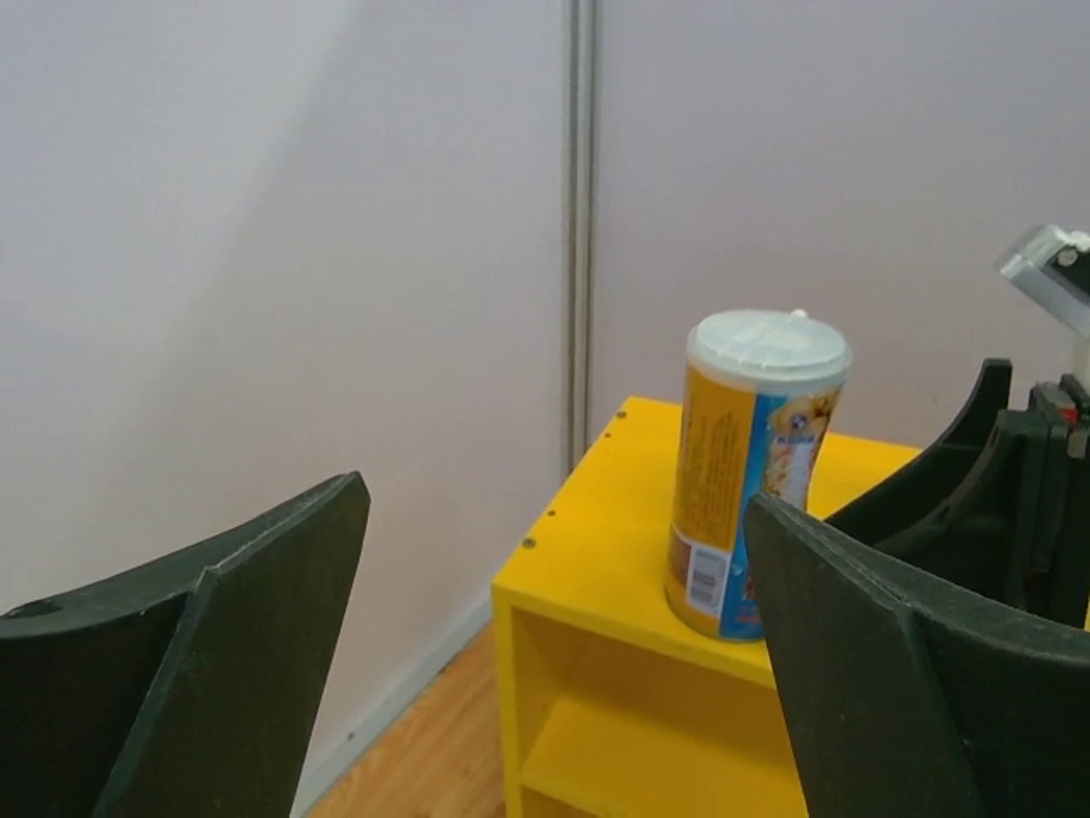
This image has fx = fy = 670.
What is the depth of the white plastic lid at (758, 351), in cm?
26.5
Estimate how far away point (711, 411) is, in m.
0.272
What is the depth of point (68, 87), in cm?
34.0
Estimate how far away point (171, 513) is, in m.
0.447
